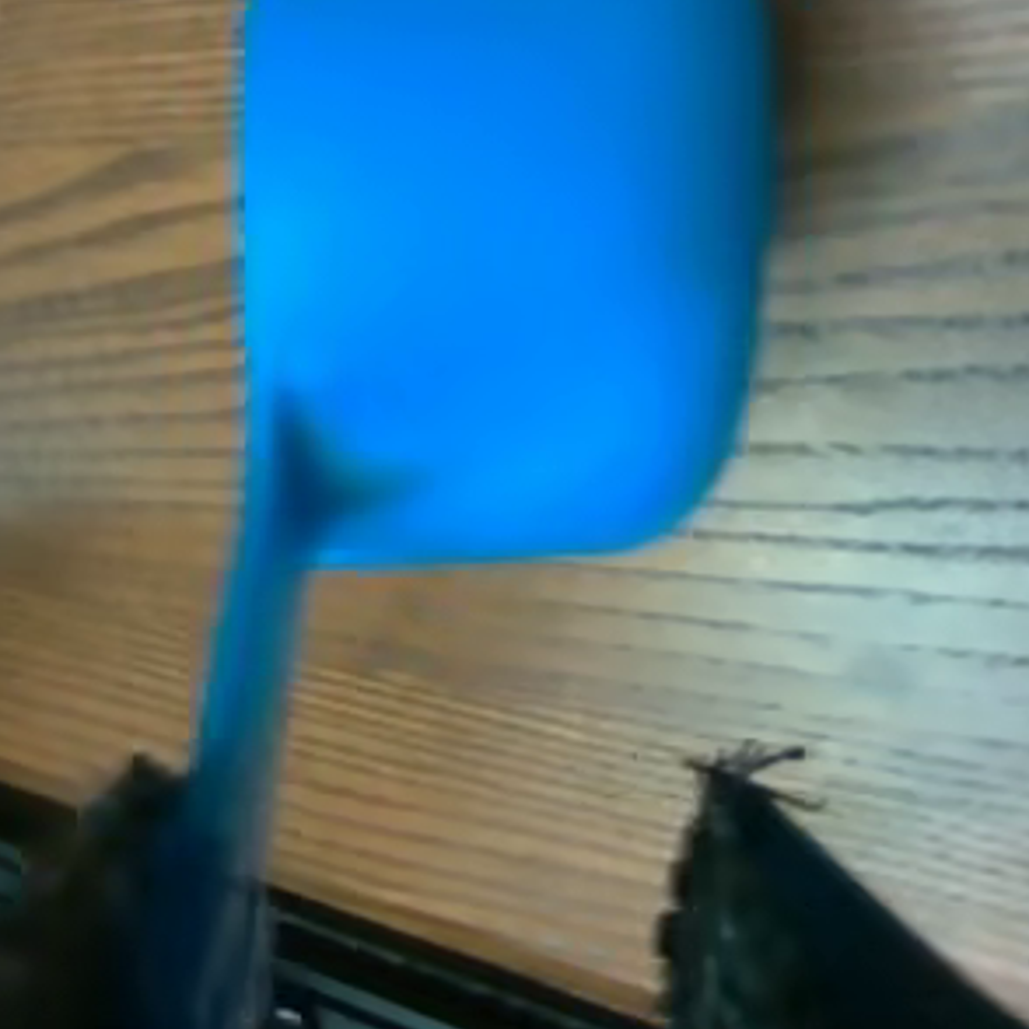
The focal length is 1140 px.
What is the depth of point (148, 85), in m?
0.22
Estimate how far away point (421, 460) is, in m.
0.11
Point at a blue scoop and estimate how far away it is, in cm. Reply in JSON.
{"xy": [512, 152], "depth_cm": 10.0}
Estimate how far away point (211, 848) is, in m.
0.08
